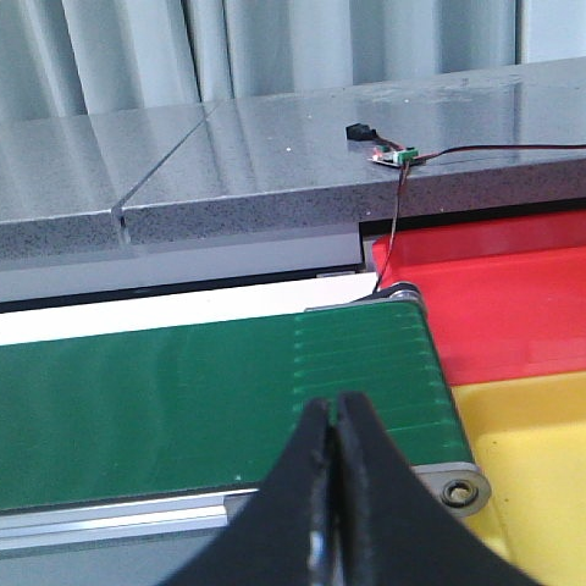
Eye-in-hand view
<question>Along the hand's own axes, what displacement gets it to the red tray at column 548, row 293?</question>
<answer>right by 18.3 cm, down by 12.4 cm and forward by 38.8 cm</answer>
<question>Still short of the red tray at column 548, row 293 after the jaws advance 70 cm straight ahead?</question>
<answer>no</answer>
